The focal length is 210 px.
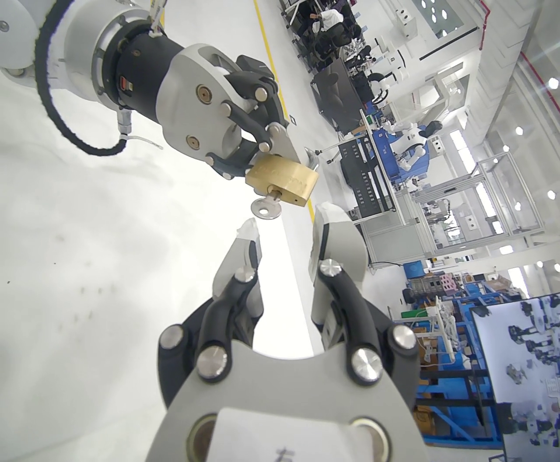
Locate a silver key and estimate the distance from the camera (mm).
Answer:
(264,208), 157 mm

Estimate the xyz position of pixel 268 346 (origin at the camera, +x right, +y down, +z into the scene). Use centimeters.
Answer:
(-2.1, 23.4, 39.2)

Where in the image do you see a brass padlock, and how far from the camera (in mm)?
(283, 181), 151 mm

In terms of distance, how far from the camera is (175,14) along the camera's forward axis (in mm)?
1464

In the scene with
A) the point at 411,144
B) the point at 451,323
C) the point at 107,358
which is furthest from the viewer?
the point at 411,144

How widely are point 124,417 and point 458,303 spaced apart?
5102 mm

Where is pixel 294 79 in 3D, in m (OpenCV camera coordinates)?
(0.233, -2.346, 3.297)

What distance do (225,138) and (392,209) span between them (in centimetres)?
264.5

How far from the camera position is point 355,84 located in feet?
12.234

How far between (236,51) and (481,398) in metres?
3.854

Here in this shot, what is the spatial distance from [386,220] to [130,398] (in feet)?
10.267

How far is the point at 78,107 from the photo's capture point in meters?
0.261

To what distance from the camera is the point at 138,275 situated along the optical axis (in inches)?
10.44

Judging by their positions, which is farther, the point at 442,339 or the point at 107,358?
the point at 442,339

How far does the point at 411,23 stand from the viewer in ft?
15.896

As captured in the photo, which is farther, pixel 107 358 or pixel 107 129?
pixel 107 129

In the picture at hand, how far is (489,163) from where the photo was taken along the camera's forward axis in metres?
2.376

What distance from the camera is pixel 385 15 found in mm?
4976

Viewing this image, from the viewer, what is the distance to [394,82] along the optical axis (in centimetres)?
346.2
